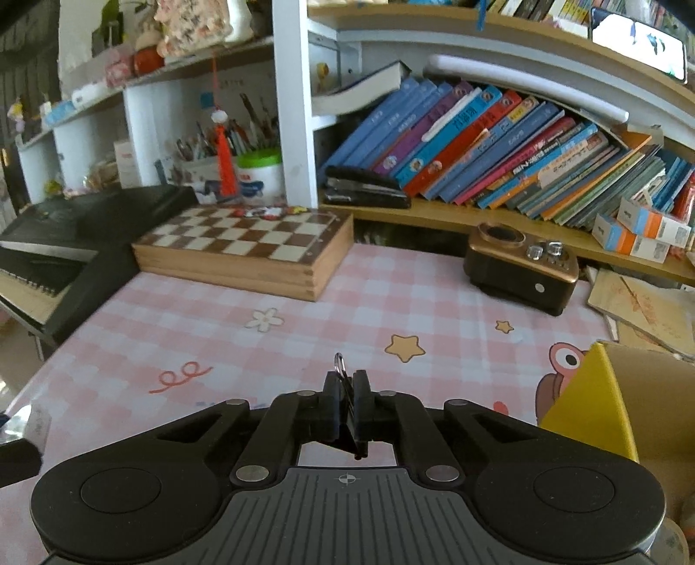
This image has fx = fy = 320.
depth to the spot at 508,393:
9.4 in
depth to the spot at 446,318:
12.5 in
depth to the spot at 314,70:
16.7 in
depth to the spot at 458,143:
16.1 in
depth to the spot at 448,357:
10.9 in
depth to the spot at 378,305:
13.3 in
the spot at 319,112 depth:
15.3 in
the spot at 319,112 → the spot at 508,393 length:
15.9 in
